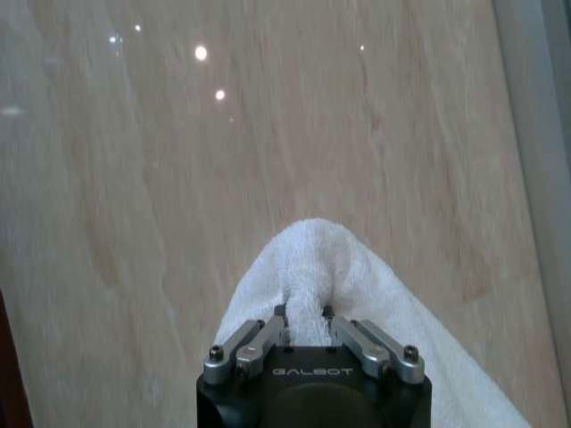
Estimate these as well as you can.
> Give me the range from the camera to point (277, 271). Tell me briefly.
I'd say 21.5 centimeters.
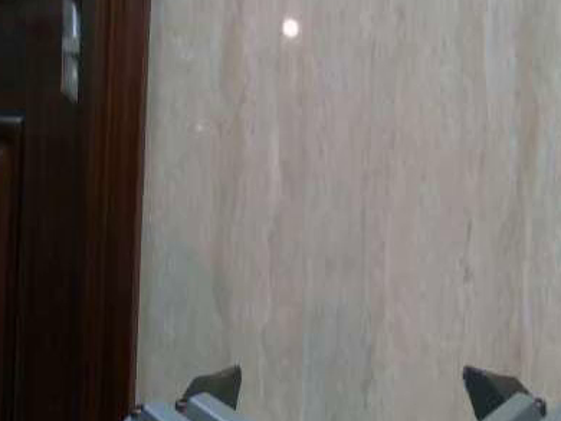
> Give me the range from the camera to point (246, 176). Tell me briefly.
I'd say 50.6 centimeters.
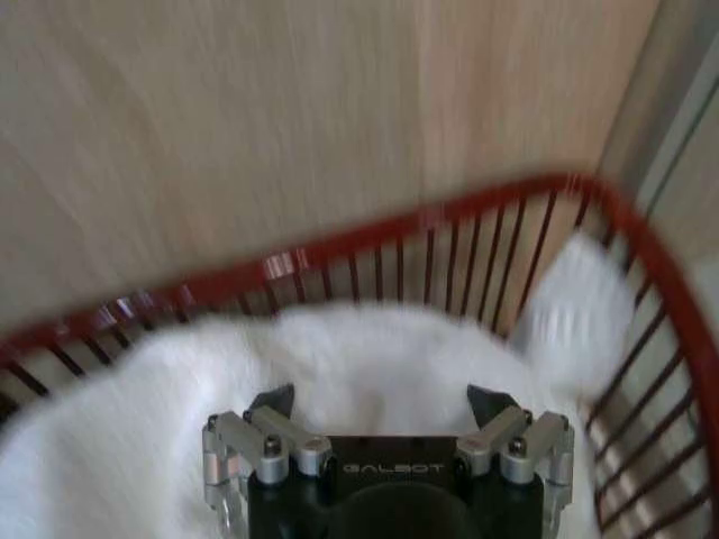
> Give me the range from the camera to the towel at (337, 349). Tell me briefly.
I'd say 21.5 centimeters.
